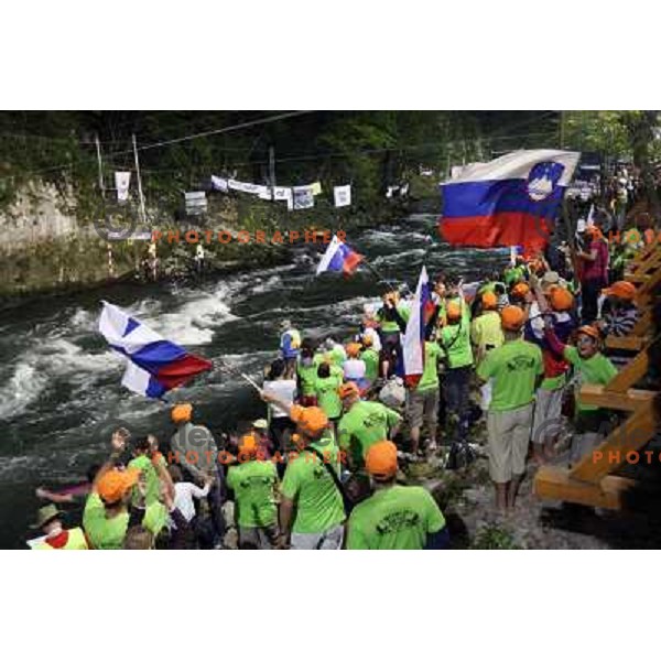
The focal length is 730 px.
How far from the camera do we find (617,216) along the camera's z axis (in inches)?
262

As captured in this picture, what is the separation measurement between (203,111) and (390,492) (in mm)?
3295

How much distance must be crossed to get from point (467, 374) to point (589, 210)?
255 cm

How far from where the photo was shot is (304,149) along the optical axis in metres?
7.19

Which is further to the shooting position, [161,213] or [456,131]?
[161,213]

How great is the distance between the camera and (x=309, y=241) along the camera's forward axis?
8.02m

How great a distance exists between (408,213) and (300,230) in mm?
1988

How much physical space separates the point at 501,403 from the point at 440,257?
5.75 m

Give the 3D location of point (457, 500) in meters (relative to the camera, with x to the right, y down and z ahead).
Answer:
(0.76, 1.01, 4.33)

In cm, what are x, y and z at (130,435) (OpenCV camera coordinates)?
(-178, 94, 648)

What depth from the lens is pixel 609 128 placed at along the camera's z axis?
4.96 meters

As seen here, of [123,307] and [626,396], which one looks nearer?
[626,396]

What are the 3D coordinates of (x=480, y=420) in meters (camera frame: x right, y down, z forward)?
(1.15, 0.69, 5.55)

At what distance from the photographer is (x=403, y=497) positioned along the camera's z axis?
302 centimetres

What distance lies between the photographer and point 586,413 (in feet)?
13.2

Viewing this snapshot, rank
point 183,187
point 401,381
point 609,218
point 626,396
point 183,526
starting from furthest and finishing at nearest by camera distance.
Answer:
point 183,187, point 609,218, point 401,381, point 183,526, point 626,396

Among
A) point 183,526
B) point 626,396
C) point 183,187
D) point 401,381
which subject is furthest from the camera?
point 183,187

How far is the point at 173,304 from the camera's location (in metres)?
8.98

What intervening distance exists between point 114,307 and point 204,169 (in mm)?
4756

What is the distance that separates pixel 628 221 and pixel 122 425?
495 centimetres

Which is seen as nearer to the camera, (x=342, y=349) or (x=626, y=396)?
(x=626, y=396)

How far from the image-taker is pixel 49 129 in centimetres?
601

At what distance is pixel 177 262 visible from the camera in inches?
331
